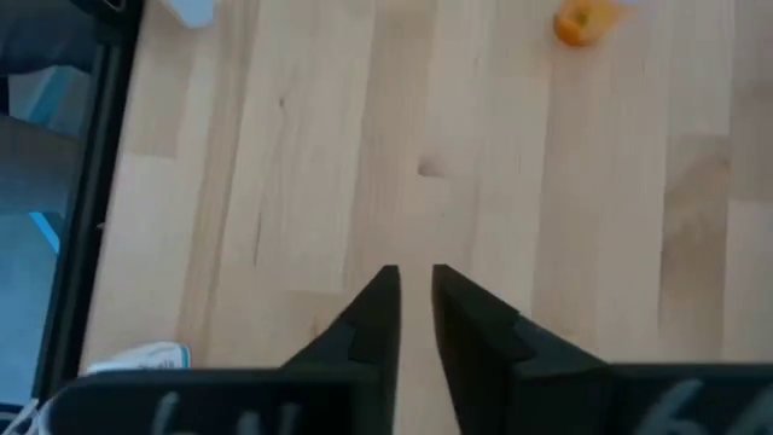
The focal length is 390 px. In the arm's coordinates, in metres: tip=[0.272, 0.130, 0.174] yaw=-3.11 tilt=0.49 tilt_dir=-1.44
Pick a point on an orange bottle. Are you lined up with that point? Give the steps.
Orange bottle: pixel (586, 18)
Where the gripper would land: (412, 270)
Offset right in the picture ~ 0.127 m
Offset up in the picture ~ 0.182 m
Picture right, in the arm's axes = (cos(yaw), sin(yaw)) = (cos(-3.11), sin(-3.11)) = (-1.000, -0.032)
Picture up, in the arm's axes = (-sin(yaw), cos(yaw)) = (0.032, -1.000)
Move = offset right * picture right + offset up * picture up = 0.127 * (-1.000, -0.032) + 0.182 * (0.032, -1.000) = (-0.121, -0.186) m
Target = tip + move = (0.272, 0.130) + (-0.121, -0.186) = (0.151, -0.056) m
Length of the move = sqrt((-0.121)**2 + (-0.186)**2) = 0.222 m
Lined up (within 0.02 m)? 0.222 >= 0.02, so no
